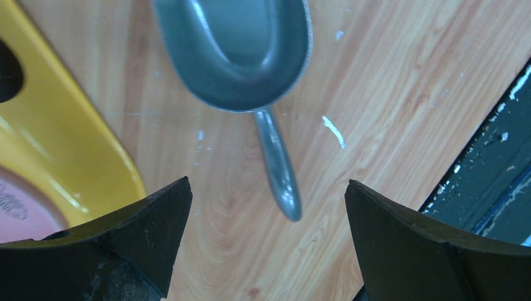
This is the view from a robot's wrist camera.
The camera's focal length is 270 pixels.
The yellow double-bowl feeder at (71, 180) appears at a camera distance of 7 inches.
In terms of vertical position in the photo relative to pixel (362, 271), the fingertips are further up.
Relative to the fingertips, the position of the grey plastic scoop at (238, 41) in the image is higher.
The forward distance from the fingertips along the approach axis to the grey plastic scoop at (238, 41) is 4 inches.
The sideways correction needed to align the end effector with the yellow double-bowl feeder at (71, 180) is 6 inches left.
